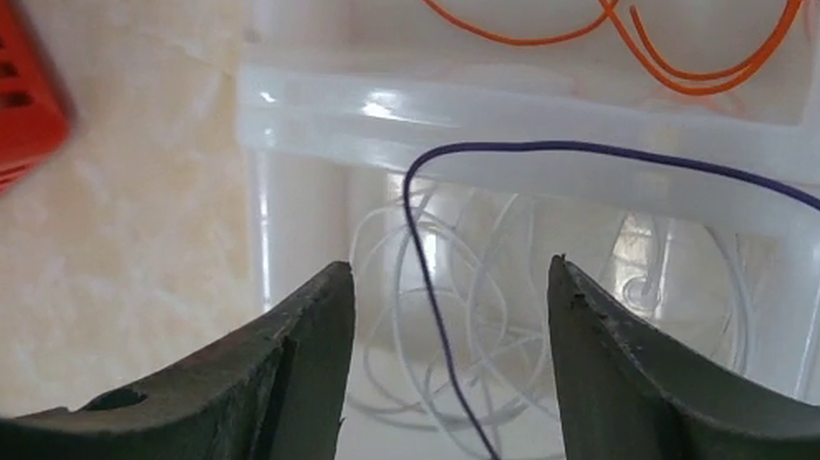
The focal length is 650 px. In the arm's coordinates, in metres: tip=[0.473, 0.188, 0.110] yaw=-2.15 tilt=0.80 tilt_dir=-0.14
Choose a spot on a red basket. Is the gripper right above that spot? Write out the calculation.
Red basket: at (2, 121)
Where the gripper would land: (546, 211)
Error right in the image: about -0.226 m
Error up in the image: about 0.026 m
Image right, in the arm's axes = (cos(yaw), sin(yaw)) = (cos(-2.15), sin(-2.15)) = (-0.547, -0.837)
Image up, in the arm's axes = (-sin(yaw), cos(yaw)) = (0.837, -0.547)
Move = error right * image right + error up * image up = -0.226 * (-0.547, -0.837) + 0.026 * (0.837, -0.547) = (0.145, 0.175) m
New position = tip + move = (0.473, 0.188) + (0.145, 0.175) = (0.618, 0.363) m
Distance to move = sqrt(0.145^2 + 0.175^2) = 0.227 m
Lined up (within 0.02 m)? 0.227 >= 0.02, so no
